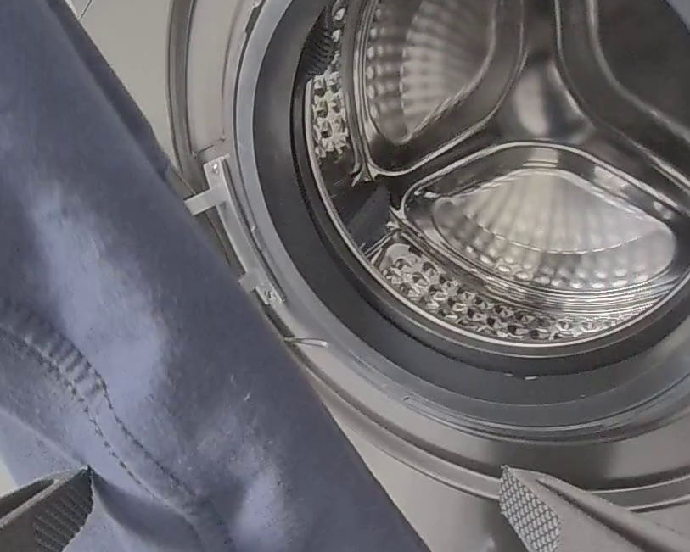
Q: Given 20 centimetres, is the spot at [271, 192] nearer the camera than that?
A: no
Q: Given 100 centimetres, is the spot at [395, 118] nearer the camera than that?
A: yes
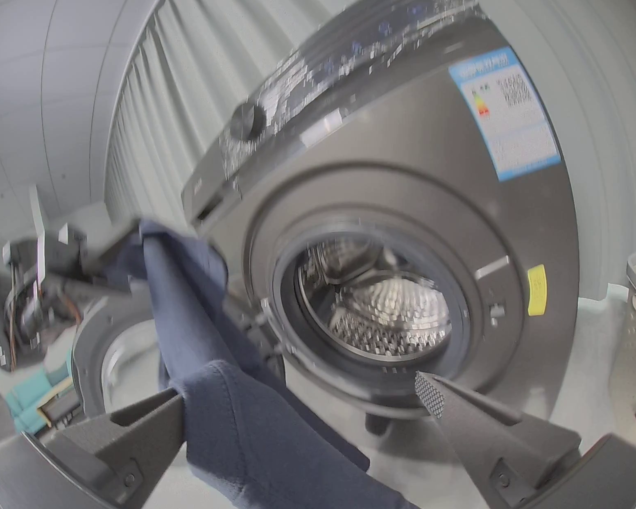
Q: Given 10 centimetres, is the spot at [408, 237] nearer the camera than that?
A: no
Q: Given 100 centimetres, is the spot at [395, 315] nearer the camera than that?
A: yes
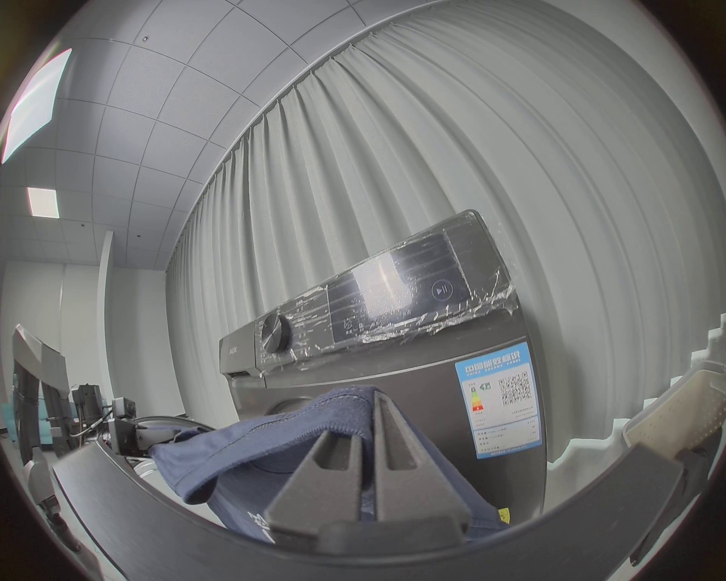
Q: Given 400 centimetres, is the spot at [186, 324] nearer the camera than that?
A: yes
Q: Given 200 centimetres, is the spot at [286, 191] nearer the camera than that?
A: yes
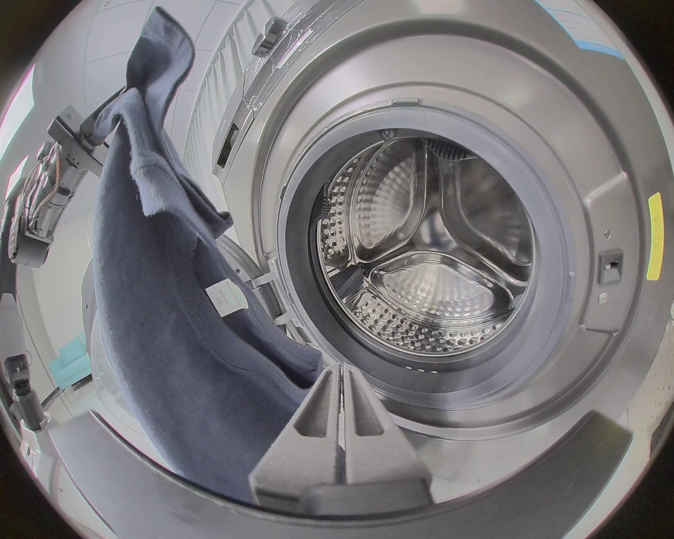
Q: Given 20 centimetres, is the spot at [394, 121] nearer the camera than that?
A: yes
Q: Given 20 centimetres, is the spot at [392, 361] nearer the camera than that?
A: no
